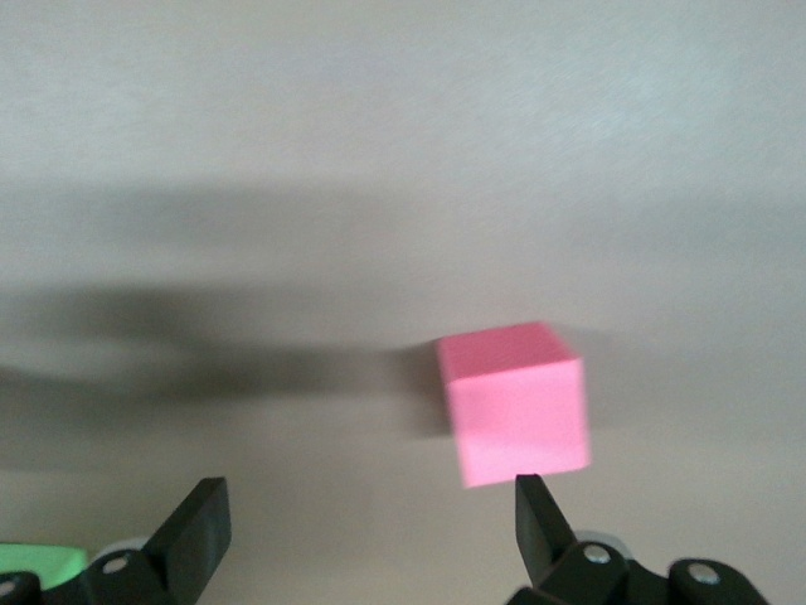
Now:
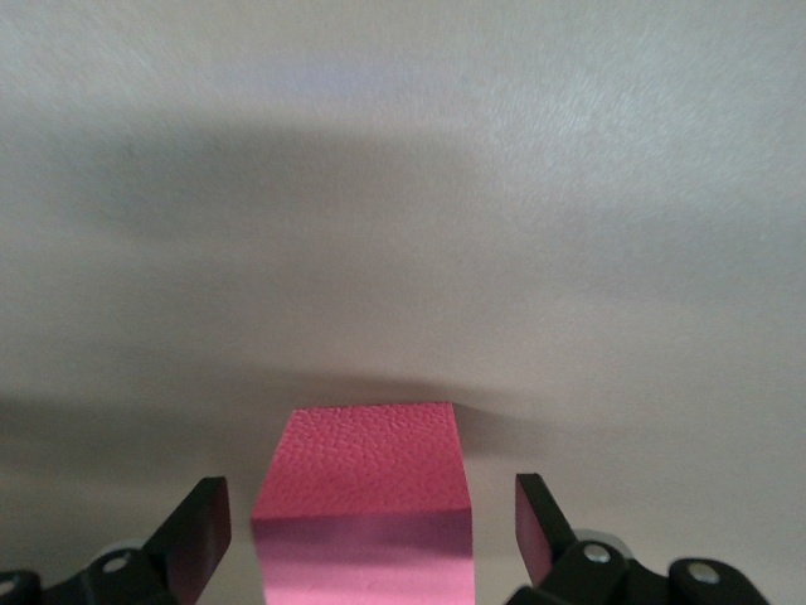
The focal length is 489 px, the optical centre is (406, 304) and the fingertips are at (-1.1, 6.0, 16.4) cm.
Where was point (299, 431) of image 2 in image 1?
[449, 346]
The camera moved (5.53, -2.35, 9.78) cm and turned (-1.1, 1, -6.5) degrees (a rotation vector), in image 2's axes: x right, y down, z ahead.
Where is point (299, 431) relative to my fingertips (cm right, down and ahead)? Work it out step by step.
Same point in image 1: (449, 346)
Lens distortion: small
Corrected for the turn = (449, 346) rotated by (1.1, -1, 6.5) degrees = (436, 341)
Parallax in x = 436 - 299 = 137 px
Pixels from centre = 436 - 406 = 30 px
Depth = (focal length * move right - pixels from centre * move ahead) / parallax = (489 * 5.53 - 30 * 9.78) / 137 = (2704.17 - 293.4) / 137 = 2410.77 / 137 = 17.6 cm
Right of the camera = (x - centre x) * depth / focal length = (299 - 406) * 17.6 / 489 = -3.9 cm
Down from the camera = (y - centre y) * depth / focal length = (431 - 304) * 17.6 / 489 = 4.6 cm
Offset = (right, down, depth) - fingertips = (-3.9, 4.6, 17.6) - (-1.1, 6.0, 16.4) = (-2.8, -1.4, 1.2) cm
Between the fingers? maybe
